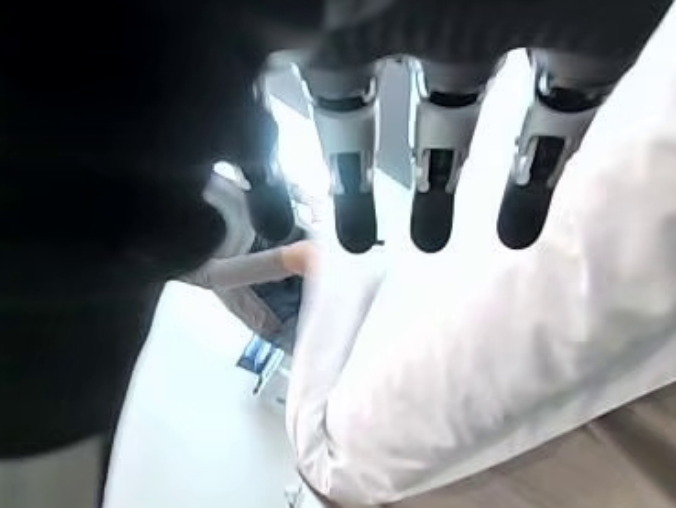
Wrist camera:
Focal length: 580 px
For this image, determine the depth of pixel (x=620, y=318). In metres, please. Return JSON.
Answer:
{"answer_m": 0.368}
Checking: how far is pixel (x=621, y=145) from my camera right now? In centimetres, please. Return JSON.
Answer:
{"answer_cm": 33.6}
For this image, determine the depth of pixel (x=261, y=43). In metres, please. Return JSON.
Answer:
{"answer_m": 0.068}
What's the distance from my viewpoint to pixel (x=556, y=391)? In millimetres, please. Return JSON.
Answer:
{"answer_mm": 434}
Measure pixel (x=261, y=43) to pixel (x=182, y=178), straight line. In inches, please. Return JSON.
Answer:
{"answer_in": 0.7}
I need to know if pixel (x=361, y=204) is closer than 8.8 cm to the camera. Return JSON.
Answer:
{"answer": false}
